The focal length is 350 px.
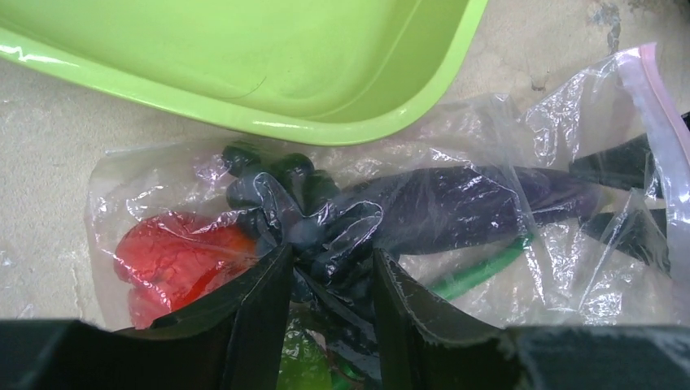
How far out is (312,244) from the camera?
0.157m

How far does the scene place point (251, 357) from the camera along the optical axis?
0.081m

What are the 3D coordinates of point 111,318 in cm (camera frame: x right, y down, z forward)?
(-12.5, 6.4, 18.1)

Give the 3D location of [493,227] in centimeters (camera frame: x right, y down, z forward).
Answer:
(7.3, 1.5, 17.8)

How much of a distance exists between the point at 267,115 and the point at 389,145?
0.111 meters

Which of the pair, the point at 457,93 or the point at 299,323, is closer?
the point at 299,323

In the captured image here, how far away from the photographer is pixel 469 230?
175 mm

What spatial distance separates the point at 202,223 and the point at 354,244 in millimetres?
77

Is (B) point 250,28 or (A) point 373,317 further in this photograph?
(B) point 250,28

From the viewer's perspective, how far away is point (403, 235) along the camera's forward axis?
166 mm

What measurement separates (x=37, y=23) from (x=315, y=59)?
0.429 ft

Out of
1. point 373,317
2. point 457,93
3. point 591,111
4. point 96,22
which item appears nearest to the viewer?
point 373,317

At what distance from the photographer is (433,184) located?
18.0 cm

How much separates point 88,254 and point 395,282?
0.546 feet

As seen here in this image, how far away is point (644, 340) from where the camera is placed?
32 millimetres

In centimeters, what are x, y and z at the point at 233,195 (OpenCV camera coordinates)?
(-5.9, -0.1, 17.9)

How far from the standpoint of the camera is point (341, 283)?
157 millimetres

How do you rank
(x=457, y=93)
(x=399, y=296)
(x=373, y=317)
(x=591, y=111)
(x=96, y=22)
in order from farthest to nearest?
(x=591, y=111) > (x=457, y=93) > (x=96, y=22) > (x=373, y=317) > (x=399, y=296)

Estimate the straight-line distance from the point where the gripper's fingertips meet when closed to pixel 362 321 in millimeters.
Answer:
33

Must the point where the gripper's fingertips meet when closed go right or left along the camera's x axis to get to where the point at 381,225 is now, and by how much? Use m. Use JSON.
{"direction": "right", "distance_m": 0.022}

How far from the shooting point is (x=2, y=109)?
6.52 inches

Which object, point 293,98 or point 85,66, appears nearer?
point 85,66

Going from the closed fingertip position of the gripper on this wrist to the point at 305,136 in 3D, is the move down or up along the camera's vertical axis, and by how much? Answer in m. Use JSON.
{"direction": "up", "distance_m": 0.046}

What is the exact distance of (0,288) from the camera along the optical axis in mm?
168

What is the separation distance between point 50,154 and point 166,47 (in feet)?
0.256

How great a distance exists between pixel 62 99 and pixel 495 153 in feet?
0.832

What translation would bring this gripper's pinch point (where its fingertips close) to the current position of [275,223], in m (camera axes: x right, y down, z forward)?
(-0.027, -0.012, 0.015)
